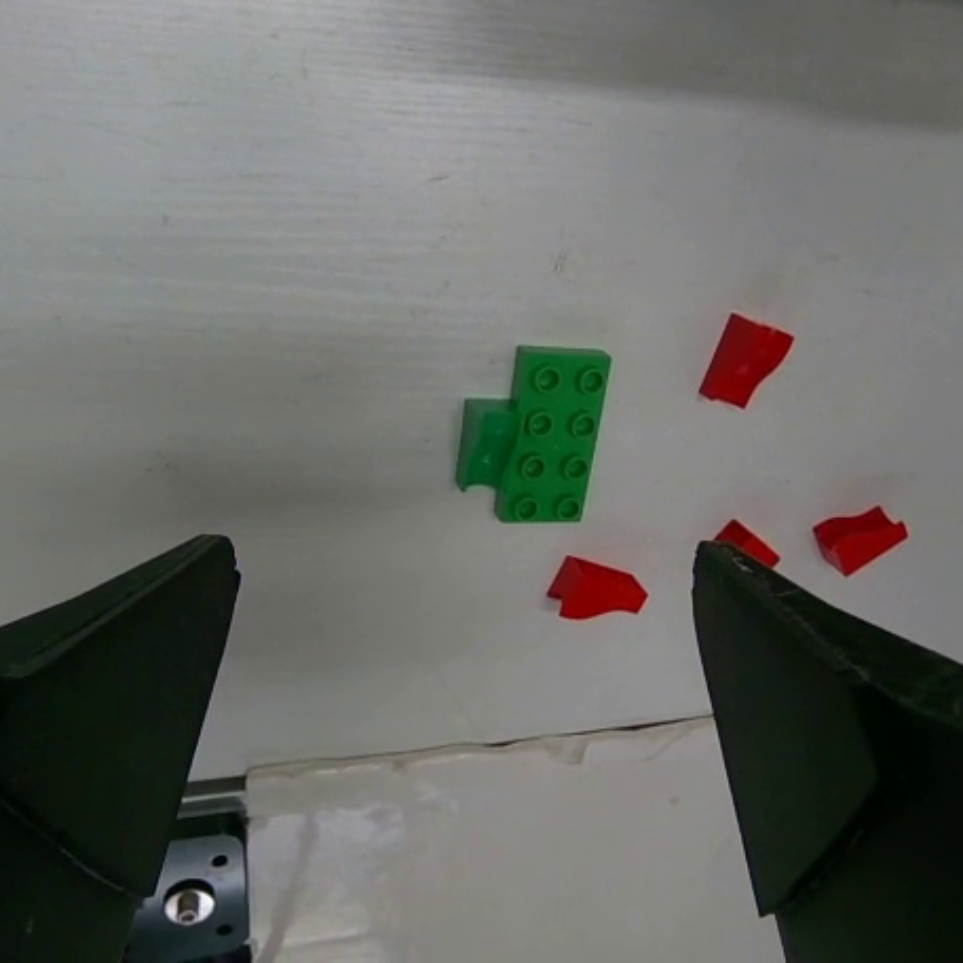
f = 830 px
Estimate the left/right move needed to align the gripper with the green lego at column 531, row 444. Roughly 1.9 cm right for the green lego at column 531, row 444.
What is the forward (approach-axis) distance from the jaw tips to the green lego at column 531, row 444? It's 10.6 cm.
